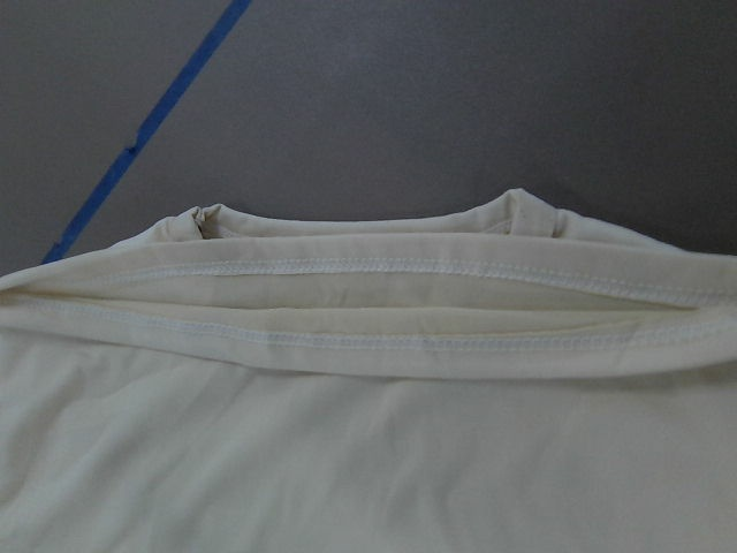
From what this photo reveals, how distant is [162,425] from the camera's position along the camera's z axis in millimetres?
290

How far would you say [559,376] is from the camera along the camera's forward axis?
23.3 cm

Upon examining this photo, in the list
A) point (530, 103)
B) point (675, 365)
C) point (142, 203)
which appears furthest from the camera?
point (142, 203)

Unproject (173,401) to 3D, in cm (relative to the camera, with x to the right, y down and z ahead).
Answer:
(-10.6, 6.8, 28.8)

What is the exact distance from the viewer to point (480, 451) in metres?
0.244

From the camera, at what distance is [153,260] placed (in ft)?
0.942

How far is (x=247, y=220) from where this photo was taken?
0.280m

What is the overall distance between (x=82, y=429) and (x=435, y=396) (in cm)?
20.5

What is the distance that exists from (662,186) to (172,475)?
0.922ft

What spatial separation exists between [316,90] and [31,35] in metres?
0.199

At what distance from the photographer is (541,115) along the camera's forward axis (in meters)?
0.242

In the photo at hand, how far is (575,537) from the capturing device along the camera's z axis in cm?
23.1

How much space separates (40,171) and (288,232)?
173 mm

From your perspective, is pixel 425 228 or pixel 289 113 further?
pixel 289 113

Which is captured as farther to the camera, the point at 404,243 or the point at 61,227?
the point at 61,227

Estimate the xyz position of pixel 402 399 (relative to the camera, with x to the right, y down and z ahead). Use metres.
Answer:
(0.016, 0.060, 0.255)

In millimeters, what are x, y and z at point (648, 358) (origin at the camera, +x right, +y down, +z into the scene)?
(116, 35, 222)

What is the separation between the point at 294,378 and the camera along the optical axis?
27.0 cm

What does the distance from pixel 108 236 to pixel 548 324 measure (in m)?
0.245

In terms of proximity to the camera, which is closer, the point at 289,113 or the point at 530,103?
the point at 530,103

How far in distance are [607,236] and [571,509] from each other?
12.0 cm

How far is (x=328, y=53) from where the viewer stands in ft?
0.893

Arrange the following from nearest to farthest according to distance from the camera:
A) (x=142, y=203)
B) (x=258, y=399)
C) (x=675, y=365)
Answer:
(x=675, y=365), (x=258, y=399), (x=142, y=203)
